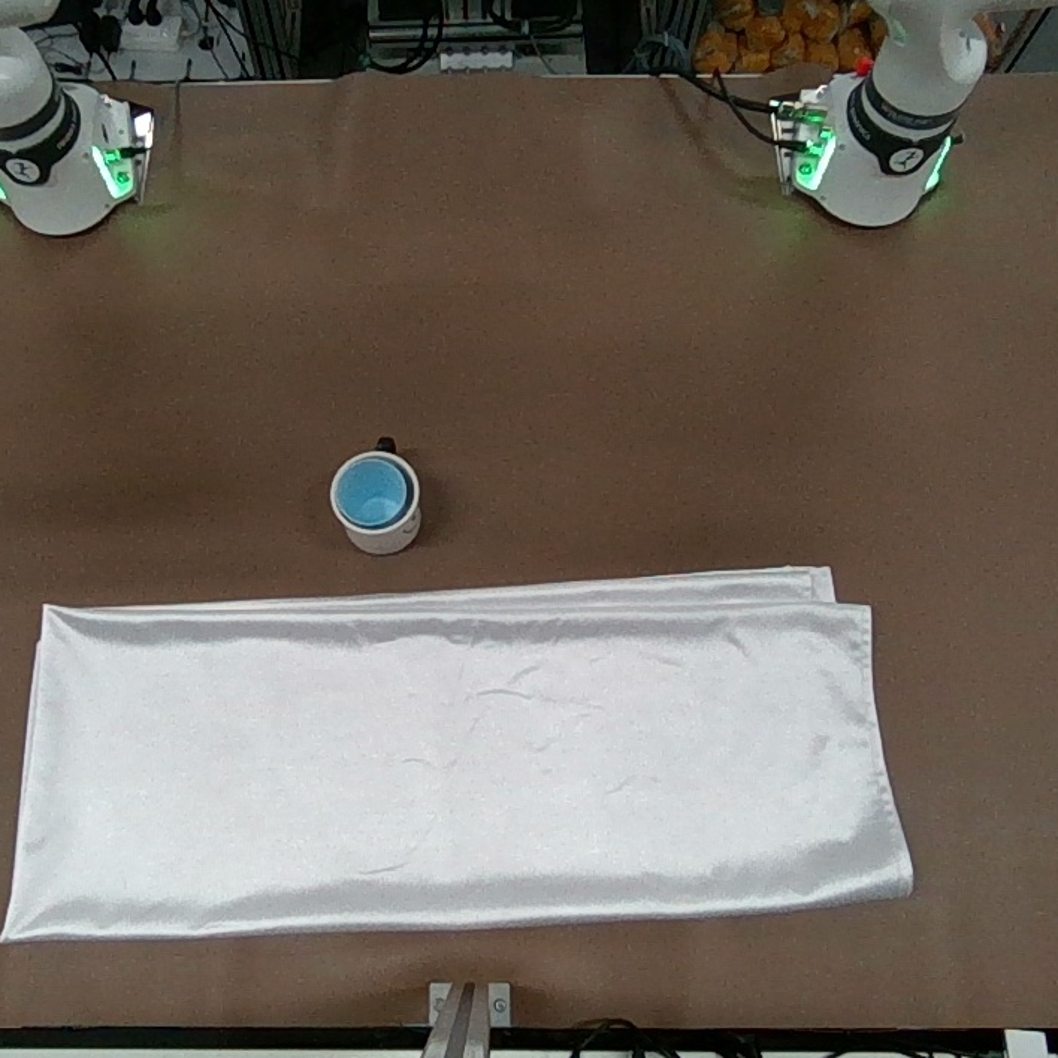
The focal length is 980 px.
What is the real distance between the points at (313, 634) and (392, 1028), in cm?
39.9
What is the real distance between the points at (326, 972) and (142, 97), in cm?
113.6
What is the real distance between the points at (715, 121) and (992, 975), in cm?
106.0
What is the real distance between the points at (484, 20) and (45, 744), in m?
1.744
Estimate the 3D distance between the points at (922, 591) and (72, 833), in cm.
94.9
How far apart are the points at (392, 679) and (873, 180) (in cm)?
82.5
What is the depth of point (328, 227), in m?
1.265
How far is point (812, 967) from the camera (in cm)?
96.4
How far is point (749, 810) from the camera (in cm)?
101.0
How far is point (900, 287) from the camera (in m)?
1.224
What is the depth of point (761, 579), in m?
1.093
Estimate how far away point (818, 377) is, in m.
1.186
